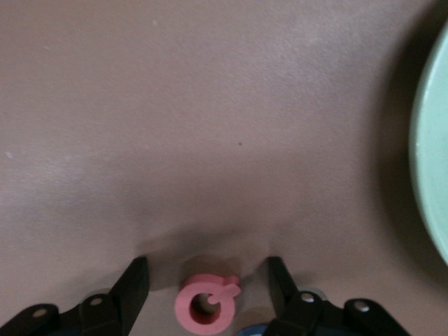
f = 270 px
**Question:** Please tell me if, in the camera image, the end effector must shift up or down to be aimed at the mint green plate seen at (428, 145).
(A) down (B) up
**Answer:** B

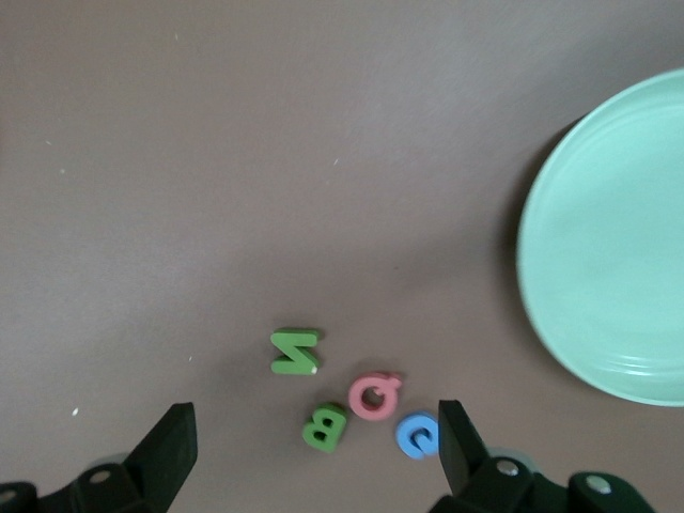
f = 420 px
**Question:** Please tell me if, in the camera image, the end effector must shift up or down to be aimed at the mint green plate seen at (602, 235).
(A) down (B) up
**Answer:** B

